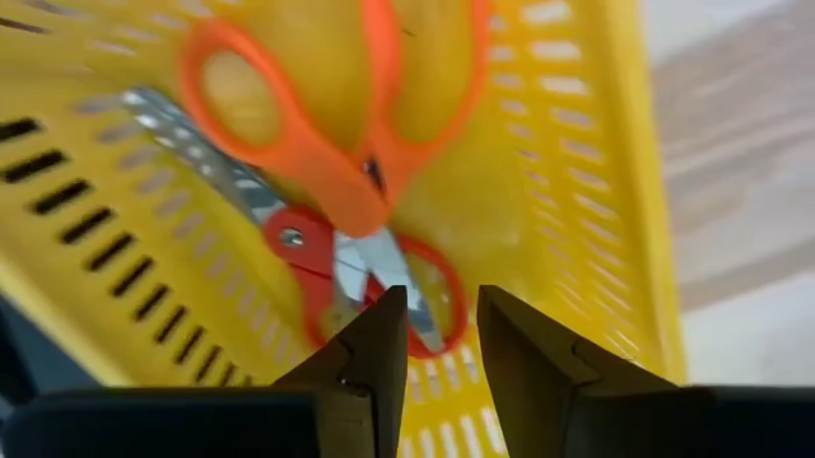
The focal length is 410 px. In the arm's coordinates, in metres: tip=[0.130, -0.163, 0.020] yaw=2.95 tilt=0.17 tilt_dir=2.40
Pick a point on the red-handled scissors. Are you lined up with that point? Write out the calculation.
Red-handled scissors: pixel (312, 274)
Spot straight below the gripper: (427, 253)
Error right in the image ≈ -0.038 m
Error up in the image ≈ -0.004 m
Image right, in the arm's axes = (cos(yaw), sin(yaw)) = (cos(2.95), sin(2.95)) = (-0.982, 0.190)
Image up, in the arm's axes = (-sin(yaw), cos(yaw)) = (-0.190, -0.982)
Move = error right × image right + error up × image up = -0.038 × (-0.982, 0.190) + (-0.004) × (-0.190, -0.982) = (0.038, -0.003) m
Goal = tip + move = (0.130, -0.163) + (0.038, -0.003) = (0.168, -0.166) m
Length of the move = √(0.038² + (-0.003)²) = 0.038 m
Lined up (within 0.02 m)? 0.038 ≥ 0.02, so no
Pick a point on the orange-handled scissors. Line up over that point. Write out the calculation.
Orange-handled scissors: pixel (321, 163)
Spot straight below the gripper: (427, 253)
Error right in the image ≈ -0.031 m
Error up in the image ≈ 0.034 m
Image right, in the arm's axes = (cos(yaw), sin(yaw)) = (cos(2.95), sin(2.95)) = (-0.982, 0.190)
Image up, in the arm's axes = (-sin(yaw), cos(yaw)) = (-0.190, -0.982)
Move = error right × image right + error up × image up = -0.031 × (-0.982, 0.190) + 0.034 × (-0.190, -0.982) = (0.024, -0.039) m
Goal = tip + move = (0.130, -0.163) + (0.024, -0.039) = (0.154, -0.202) m
Length of the move = √(0.024² + (-0.039)²) = 0.046 m
Lined up already (within 0.02 m)? 0.046 ≥ 0.02, so no
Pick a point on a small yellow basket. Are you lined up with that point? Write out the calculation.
Small yellow basket: pixel (600, 192)
Spot straight below the gripper: (427, 253)
Error right in the image ≈ 0.030 m
Error up in the image ≈ 0.033 m
Image right, in the arm's axes = (cos(yaw), sin(yaw)) = (cos(2.95), sin(2.95)) = (-0.982, 0.190)
Image up, in the arm's axes = (-sin(yaw), cos(yaw)) = (-0.190, -0.982)
Move = error right × image right + error up × image up = 0.030 × (-0.982, 0.190) + 0.033 × (-0.190, -0.982) = (-0.036, -0.027) m
Goal = tip + move = (0.130, -0.163) + (-0.036, -0.027) = (0.094, -0.190) m
Length of the move = √((-0.036)² + (-0.027)²) = 0.045 m
Lined up (within 0.02 m)? 0.045 ≥ 0.02, so no
